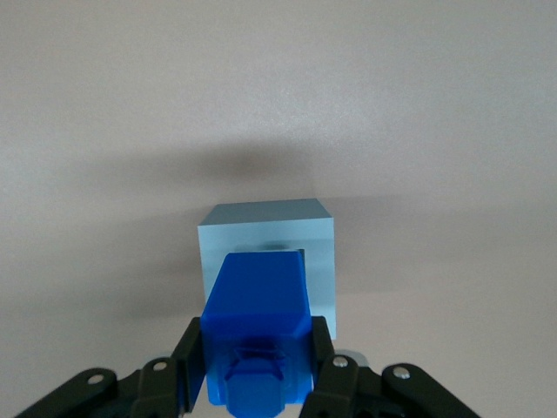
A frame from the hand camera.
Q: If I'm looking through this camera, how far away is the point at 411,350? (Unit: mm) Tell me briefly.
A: I'd say 329 millimetres.
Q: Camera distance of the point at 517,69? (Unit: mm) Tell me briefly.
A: That's 283 millimetres.
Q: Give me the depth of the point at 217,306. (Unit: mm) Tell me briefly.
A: It's about 139 millimetres away.
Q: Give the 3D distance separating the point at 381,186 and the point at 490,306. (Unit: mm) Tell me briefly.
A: About 164 millimetres.
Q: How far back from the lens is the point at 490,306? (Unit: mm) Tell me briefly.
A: Around 323 millimetres.
